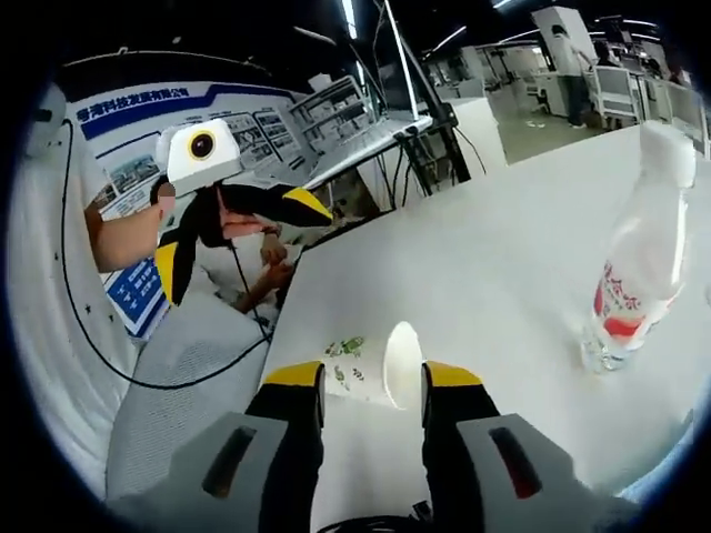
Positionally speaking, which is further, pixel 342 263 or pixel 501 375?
pixel 342 263

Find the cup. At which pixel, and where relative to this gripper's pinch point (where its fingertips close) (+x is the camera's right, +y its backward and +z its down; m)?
(379, 364), offset (-0.003, -0.026, 0.019)

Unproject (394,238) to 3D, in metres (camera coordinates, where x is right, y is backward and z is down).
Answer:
(0.045, -0.385, -0.034)

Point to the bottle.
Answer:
[639, 267]

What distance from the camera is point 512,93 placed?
3058 mm

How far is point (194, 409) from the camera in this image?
0.623 feet

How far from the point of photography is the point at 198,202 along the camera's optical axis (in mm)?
175

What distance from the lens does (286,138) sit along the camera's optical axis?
11.282 ft

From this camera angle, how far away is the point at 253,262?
890 mm

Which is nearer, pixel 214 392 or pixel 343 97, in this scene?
pixel 214 392

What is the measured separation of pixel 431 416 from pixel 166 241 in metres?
0.183

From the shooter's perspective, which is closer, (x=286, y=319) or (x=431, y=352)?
(x=431, y=352)

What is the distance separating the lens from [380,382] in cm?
15.1

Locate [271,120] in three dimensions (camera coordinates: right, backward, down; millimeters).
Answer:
(-1589, -3158, -2288)

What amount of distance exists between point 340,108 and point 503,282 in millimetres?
5129

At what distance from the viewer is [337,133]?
14.678 feet

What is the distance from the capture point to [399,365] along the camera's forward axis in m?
0.202

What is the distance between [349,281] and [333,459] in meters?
0.250

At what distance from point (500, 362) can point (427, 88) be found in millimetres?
546
